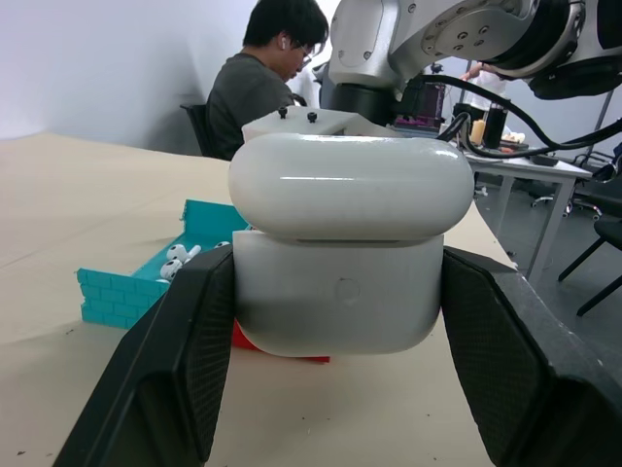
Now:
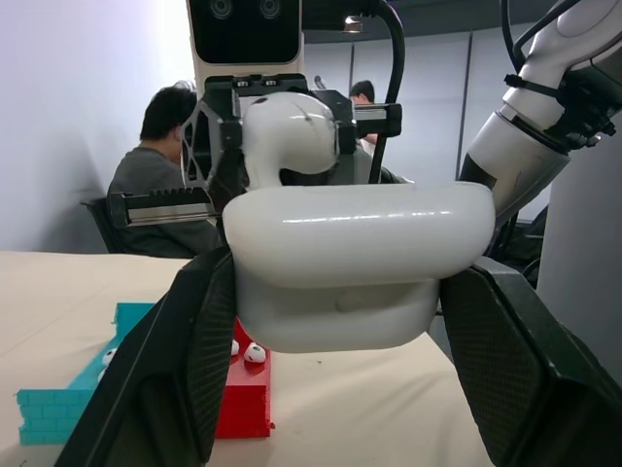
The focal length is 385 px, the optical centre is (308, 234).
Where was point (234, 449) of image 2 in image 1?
[276, 369]
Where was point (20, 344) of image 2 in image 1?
[104, 229]
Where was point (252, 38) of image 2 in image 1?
out of view
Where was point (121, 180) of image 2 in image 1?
[220, 87]
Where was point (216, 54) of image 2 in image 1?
out of view
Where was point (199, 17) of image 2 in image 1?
out of view
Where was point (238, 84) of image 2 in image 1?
out of view
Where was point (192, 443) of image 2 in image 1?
on the gripper
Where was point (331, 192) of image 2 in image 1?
moved
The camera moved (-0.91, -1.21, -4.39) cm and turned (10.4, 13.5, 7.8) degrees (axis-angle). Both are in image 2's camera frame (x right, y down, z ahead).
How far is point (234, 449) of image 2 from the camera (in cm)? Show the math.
Same point in image 1: (276, 369)
Lens distortion: small
Corrected for the turn = (276, 369) rotated by (-10.4, -13.5, -7.8) degrees = (201, 473)
Shift in x = 201 - 234 = -33 px
Pixels from centre = 201 - 308 = -107 px
Depth = (focal length × move right - pixels from centre × move ahead) / shift = (385 × (-0.91) - (-107) × (-4.39)) / (-33) = (-350.35 - 469.73) / (-33) = -820.08 / (-33) = 24.9 cm
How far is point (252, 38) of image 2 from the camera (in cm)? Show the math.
Same point in image 1: out of view, so can't triangulate
Depth ≈ 14.2 cm
